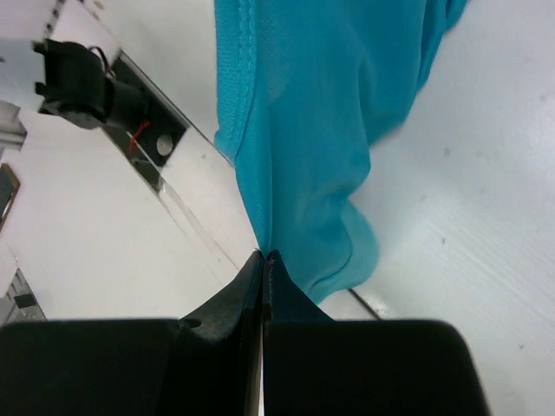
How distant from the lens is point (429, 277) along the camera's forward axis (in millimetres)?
324

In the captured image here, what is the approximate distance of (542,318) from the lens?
0.923ft

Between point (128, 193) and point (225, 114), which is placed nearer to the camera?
point (225, 114)

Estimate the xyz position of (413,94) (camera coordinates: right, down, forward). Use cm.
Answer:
(12.2, -10.5, 31.0)

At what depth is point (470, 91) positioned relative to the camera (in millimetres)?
306

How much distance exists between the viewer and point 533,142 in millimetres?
283

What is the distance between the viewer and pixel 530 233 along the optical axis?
0.285 m

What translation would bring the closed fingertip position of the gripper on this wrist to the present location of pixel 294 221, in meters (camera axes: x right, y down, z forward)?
(0.013, -0.014, 0.022)

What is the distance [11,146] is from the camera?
27.04 inches

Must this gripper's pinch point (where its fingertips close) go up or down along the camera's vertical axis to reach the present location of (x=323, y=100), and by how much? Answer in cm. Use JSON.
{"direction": "up", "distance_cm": 7.5}

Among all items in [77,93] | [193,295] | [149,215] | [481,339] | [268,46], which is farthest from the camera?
[149,215]

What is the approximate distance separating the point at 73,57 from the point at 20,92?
6.8 centimetres

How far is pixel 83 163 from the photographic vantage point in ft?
1.953

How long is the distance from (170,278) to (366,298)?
0.285 metres

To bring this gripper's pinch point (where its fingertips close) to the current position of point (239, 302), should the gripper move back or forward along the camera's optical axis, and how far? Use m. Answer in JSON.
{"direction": "back", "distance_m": 0.062}

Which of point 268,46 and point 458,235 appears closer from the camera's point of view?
point 268,46

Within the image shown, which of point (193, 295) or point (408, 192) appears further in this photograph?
point (193, 295)

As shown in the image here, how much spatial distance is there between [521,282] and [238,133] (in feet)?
0.948

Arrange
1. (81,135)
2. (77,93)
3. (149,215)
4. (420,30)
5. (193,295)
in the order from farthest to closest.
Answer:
(81,135) → (149,215) → (193,295) → (77,93) → (420,30)

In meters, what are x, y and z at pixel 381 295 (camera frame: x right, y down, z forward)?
(0.104, 0.086, 0.346)

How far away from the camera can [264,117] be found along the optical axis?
0.127 m

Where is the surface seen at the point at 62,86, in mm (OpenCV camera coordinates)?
(-240, -138, 375)

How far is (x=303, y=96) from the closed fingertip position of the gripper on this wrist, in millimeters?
72

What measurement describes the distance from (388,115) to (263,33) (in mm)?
223

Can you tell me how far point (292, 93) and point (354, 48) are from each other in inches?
3.37

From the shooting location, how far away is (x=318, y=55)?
0.162 m

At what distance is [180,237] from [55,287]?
34.3cm
